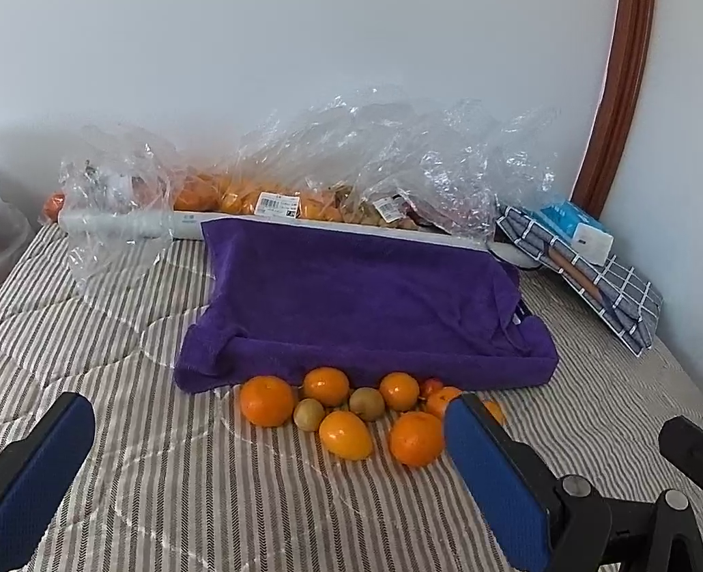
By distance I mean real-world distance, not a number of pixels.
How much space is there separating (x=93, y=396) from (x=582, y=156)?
2.976 ft

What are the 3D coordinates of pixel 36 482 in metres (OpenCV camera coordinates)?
(-0.063, 0.043, 0.062)

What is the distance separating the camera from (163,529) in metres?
0.209

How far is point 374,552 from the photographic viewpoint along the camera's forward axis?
0.762 feet

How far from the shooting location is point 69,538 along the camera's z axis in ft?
0.590

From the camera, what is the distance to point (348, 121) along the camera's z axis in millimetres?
583

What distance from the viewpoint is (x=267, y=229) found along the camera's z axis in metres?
0.474

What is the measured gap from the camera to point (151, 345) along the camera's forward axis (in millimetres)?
335

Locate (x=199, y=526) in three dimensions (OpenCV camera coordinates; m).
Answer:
(-0.087, 0.151, 0.219)

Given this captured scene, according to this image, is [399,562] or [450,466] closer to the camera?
[399,562]

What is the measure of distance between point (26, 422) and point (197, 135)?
0.458m

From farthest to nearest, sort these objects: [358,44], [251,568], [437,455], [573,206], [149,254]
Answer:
1. [573,206]
2. [358,44]
3. [149,254]
4. [437,455]
5. [251,568]

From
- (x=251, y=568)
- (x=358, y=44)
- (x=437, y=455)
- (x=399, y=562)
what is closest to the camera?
(x=251, y=568)

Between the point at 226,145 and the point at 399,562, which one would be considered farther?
the point at 226,145

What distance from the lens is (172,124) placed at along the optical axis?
0.532m

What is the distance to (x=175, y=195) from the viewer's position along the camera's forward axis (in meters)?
0.473

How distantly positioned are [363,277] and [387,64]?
1.072 feet

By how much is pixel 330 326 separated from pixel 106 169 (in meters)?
0.317

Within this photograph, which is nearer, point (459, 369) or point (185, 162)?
point (459, 369)

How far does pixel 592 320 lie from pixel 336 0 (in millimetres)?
568

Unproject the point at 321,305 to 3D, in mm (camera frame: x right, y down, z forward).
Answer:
(-30, 19, 427)

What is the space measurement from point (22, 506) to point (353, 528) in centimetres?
23.0

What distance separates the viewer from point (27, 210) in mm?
532
